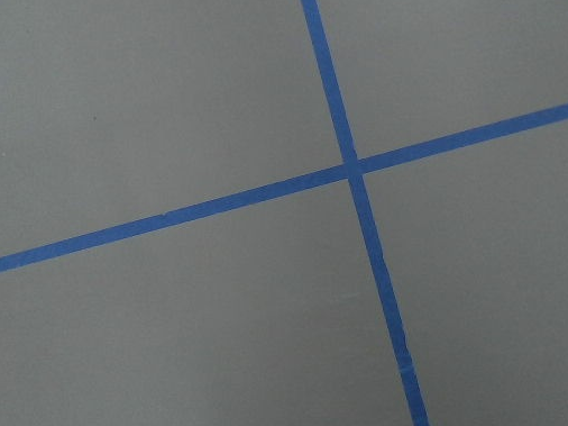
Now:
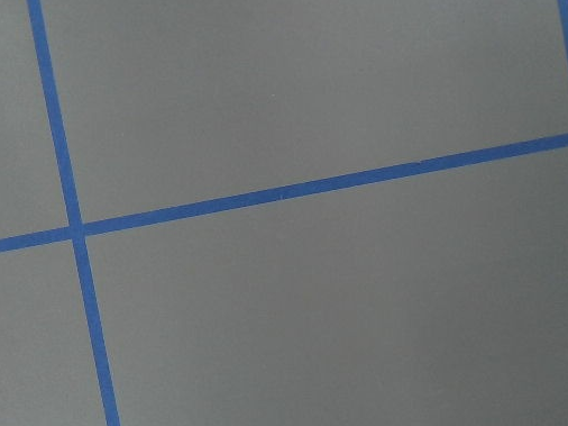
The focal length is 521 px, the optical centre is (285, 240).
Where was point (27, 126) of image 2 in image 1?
out of view
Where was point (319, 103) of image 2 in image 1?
[53, 158]
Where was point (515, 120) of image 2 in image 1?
[268, 159]
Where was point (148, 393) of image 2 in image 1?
out of view
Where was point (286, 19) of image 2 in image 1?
[15, 71]
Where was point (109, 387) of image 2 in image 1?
out of view
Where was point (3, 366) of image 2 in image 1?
out of view
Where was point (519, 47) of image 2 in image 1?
[266, 77]
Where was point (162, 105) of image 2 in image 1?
out of view
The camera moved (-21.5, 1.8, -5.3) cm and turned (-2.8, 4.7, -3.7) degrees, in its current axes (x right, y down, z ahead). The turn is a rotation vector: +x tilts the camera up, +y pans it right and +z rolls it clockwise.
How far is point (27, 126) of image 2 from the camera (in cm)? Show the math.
Match in image 1: out of view, so can't triangulate
Estimated depth ≈ 40.2 cm
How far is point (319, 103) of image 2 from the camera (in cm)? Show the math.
Match in image 1: (53, 158)
Lens distortion: small
With the camera's turn undone = (53, 158) rotated by (2.8, -4.7, 3.7) degrees = (4, 111)
Parallax in x = 4 - 319 = -315 px
Pixels from centre = 4 - 285 = -281 px
Depth = (focal length · move right - pixels from centre · move ahead) / parallax = (521 · (-21.5) - (-281) · (-5.3)) / (-315) = (-11201.5 - 1489.3) / (-315) = -12690.8 / (-315) = 40.3 cm
